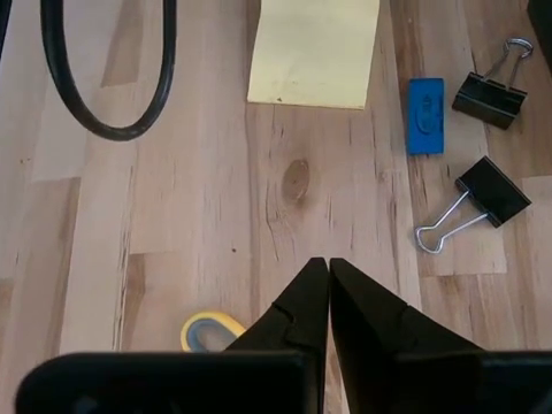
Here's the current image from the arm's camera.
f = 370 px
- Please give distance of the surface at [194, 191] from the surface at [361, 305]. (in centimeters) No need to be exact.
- 18 centimeters.
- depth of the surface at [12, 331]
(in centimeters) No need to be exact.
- 25 centimeters.
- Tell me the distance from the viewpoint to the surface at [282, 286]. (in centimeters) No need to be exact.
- 21 centimeters.
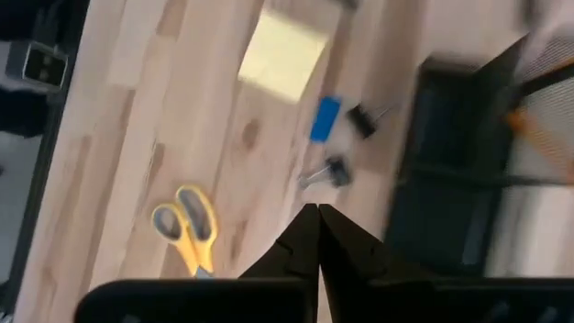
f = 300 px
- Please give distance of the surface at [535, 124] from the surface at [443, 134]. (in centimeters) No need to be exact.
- 8 centimeters.
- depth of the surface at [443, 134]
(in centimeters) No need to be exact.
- 30 centimeters.
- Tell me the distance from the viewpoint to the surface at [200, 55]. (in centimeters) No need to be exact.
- 35 centimeters.
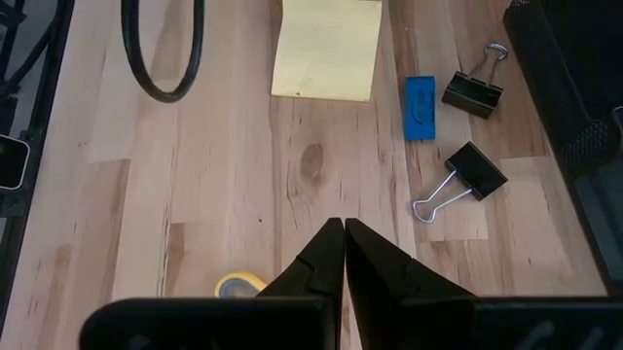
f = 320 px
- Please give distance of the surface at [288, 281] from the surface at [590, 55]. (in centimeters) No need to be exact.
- 24 centimeters.
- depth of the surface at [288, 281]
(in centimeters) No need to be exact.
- 6 centimeters.
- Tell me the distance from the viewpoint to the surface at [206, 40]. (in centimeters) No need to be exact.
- 28 centimeters.
